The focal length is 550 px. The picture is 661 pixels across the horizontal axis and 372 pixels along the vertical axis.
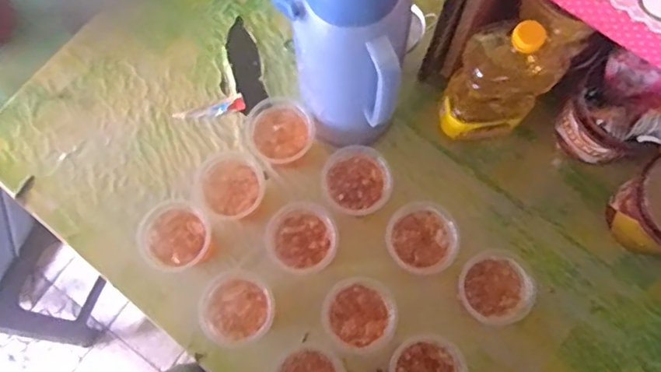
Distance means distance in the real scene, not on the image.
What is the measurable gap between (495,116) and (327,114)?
22.0cm

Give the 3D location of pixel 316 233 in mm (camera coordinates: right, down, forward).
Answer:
(-17, 60, 710)

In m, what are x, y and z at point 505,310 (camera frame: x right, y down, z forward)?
(0.214, 0.153, 0.681)

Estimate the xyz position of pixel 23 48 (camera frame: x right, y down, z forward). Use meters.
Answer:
(-0.530, -0.237, 0.957)

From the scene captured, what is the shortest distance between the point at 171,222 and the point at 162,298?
0.131m

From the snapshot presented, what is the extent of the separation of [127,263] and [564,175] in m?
0.648

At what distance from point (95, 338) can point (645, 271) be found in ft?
4.438

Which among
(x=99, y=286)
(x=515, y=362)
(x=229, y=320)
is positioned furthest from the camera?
(x=99, y=286)

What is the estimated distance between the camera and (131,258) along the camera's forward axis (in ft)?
2.588

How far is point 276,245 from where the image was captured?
0.705 metres

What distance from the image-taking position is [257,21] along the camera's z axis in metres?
0.878

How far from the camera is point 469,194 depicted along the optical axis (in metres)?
0.829

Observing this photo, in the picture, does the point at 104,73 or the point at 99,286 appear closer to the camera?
the point at 104,73

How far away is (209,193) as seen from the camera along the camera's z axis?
725mm

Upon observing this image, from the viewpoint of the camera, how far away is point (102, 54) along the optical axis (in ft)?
2.869

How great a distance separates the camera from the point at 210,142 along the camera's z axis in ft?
2.724

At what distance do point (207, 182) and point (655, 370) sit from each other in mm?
654

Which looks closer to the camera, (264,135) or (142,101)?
(264,135)

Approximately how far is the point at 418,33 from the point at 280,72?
0.217 meters

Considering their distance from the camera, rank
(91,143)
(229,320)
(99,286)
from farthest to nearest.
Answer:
(99,286) → (91,143) → (229,320)

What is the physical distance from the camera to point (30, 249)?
3.720 feet

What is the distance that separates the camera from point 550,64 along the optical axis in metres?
0.625

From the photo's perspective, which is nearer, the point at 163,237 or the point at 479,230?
the point at 163,237
